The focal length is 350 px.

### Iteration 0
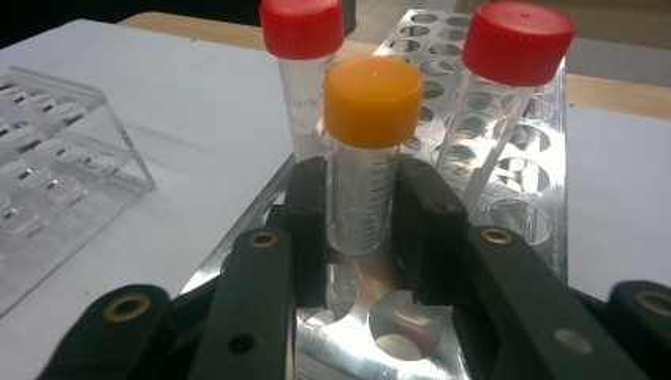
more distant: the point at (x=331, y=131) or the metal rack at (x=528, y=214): metal rack at (x=528, y=214)
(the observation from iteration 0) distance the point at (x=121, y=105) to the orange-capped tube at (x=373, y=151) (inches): 13
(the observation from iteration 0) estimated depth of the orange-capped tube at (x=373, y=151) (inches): 3

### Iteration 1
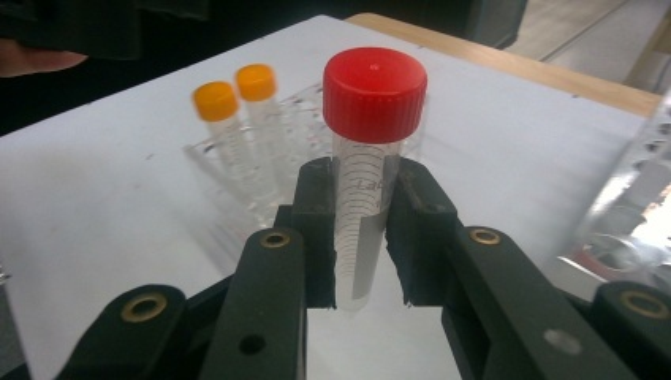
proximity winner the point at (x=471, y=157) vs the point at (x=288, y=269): point at (x=288, y=269)
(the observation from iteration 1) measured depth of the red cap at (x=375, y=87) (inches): 2
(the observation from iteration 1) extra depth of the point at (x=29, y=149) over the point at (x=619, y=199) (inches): 7
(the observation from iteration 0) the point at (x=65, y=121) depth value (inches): 7
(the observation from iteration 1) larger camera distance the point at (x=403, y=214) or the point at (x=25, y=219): point at (x=25, y=219)
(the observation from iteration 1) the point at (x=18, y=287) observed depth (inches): 9
